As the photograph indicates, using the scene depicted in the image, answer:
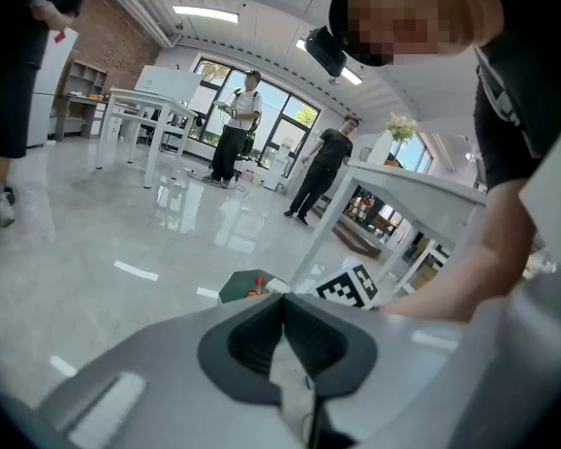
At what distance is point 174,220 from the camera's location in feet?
2.861

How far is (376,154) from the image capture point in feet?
1.714

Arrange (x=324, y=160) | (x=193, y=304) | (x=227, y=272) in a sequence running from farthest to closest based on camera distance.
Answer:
(x=324, y=160), (x=227, y=272), (x=193, y=304)

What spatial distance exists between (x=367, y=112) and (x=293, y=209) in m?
3.339

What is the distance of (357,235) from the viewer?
241.7 cm

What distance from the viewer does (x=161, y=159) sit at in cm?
188.7

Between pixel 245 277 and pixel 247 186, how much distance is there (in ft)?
8.381

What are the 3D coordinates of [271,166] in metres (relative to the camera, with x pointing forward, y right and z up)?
(3.260, -0.202, 1.362)

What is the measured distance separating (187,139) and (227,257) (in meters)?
3.668

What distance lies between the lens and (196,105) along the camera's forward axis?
2778 millimetres

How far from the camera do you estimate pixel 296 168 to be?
3.773 meters

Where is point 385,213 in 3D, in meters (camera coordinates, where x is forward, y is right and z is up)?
(5.296, 4.318, 0.423)

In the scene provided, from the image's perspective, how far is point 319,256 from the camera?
141.6 cm

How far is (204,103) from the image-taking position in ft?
9.187

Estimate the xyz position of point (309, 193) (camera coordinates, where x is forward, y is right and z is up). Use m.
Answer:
(2.058, 0.421, 0.448)

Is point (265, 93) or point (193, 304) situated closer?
point (193, 304)

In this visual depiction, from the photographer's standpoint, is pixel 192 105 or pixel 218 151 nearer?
pixel 218 151

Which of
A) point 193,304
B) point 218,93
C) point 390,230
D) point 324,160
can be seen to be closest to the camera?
point 193,304

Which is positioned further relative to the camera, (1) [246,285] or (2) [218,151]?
(2) [218,151]

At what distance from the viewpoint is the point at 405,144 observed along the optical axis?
4.067 meters

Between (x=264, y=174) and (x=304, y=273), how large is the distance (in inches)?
112.43

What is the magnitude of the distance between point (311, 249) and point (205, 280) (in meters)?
0.528

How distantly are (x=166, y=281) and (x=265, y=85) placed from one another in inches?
177.10
